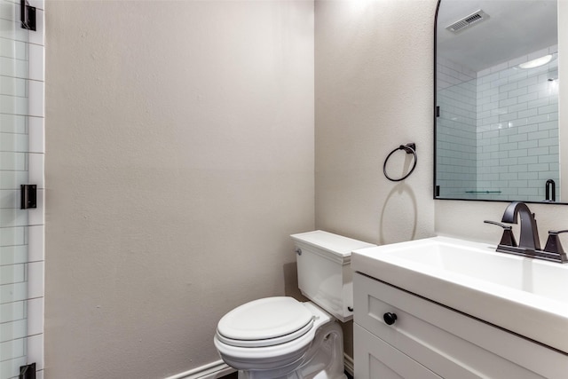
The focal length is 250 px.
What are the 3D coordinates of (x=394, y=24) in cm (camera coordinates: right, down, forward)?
(53, -79, 122)

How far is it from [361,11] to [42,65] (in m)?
1.54

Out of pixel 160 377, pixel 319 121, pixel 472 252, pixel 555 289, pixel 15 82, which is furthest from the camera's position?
pixel 319 121

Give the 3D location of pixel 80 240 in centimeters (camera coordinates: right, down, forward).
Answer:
(-91, 23, 114)

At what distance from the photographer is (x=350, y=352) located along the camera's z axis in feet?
4.69

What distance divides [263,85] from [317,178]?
0.70 m

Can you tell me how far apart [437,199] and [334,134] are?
29.2 inches

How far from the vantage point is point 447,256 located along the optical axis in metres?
0.93

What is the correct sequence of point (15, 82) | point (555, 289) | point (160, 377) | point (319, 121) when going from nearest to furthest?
point (555, 289) → point (15, 82) → point (160, 377) → point (319, 121)

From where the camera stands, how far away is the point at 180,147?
4.41ft

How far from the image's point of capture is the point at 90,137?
116 centimetres

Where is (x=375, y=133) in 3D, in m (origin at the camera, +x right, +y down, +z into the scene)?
(0.47, -0.29, 1.31)

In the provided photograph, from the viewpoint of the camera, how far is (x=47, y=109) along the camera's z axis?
3.55 ft

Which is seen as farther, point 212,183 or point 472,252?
point 212,183

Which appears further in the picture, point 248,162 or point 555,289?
point 248,162

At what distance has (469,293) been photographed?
1.80ft

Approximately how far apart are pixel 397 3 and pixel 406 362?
1.46 meters

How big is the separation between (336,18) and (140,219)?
1621 mm

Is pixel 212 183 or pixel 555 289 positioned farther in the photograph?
pixel 212 183

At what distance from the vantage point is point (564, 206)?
2.51ft

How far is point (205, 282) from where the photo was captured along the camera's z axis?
141 cm

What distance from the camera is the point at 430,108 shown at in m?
1.08

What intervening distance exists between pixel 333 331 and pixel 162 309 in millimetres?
896
